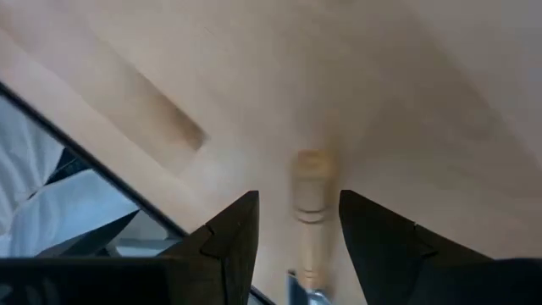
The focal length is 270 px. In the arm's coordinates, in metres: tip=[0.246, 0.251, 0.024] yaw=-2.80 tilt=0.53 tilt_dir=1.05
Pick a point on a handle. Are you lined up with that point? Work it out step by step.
Handle: pixel (311, 203)
Going straight down, the gripper lands at: (315, 168)
Gap right in the picture ≈ 0.001 m
Gap up in the picture ≈ -0.022 m
Picture right, in the arm's axes = (cos(yaw), sin(yaw)) = (cos(-2.80), sin(-2.80)) = (-0.942, -0.335)
Picture up, in the arm's axes = (-sin(yaw), cos(yaw)) = (0.335, -0.942)
Move = gap right · picture right + gap up · picture up = 0.001 · (-0.942, -0.335) + (-0.022) · (0.335, -0.942) = (-0.008, 0.020) m
New position = tip + move = (0.246, 0.251) + (-0.008, 0.020) = (0.238, 0.271) m
Length of the move = √((-0.008)² + 0.020²) = 0.022 m
Lined up (within 0.02 m)? 0.022 ≥ 0.02, so no
